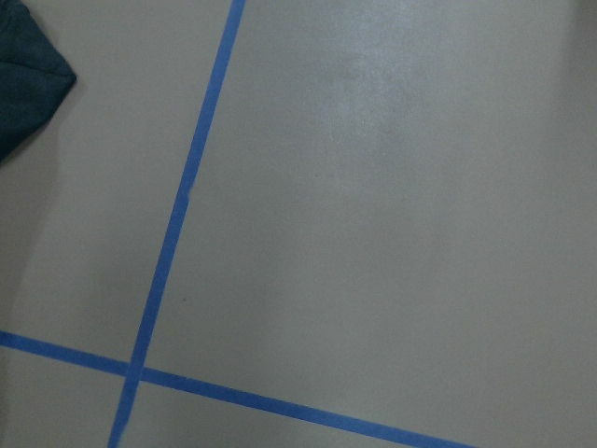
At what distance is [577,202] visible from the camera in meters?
0.32

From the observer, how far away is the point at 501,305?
314 mm

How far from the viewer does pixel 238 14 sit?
0.32m

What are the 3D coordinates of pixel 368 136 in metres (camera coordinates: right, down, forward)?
(0.051, -0.064, 0.320)

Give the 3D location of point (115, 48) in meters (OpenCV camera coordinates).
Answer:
(-0.137, -0.129, 0.319)

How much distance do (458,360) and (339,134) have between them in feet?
0.61

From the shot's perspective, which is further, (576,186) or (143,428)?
(576,186)

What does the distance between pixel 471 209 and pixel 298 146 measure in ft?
0.45

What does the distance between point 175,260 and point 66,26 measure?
19.3 cm

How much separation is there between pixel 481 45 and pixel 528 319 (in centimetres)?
20.8

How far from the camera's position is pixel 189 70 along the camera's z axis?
0.32m

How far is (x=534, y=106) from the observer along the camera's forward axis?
32.5cm

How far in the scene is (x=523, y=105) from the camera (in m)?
0.32

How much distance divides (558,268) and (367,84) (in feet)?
0.64

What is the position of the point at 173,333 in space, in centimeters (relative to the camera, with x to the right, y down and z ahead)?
(-8.9, 7.9, 30.6)

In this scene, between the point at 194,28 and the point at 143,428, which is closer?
the point at 143,428

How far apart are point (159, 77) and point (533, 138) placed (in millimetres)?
282

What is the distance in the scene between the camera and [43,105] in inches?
12.26

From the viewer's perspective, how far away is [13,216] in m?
0.31

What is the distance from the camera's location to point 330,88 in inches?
12.65
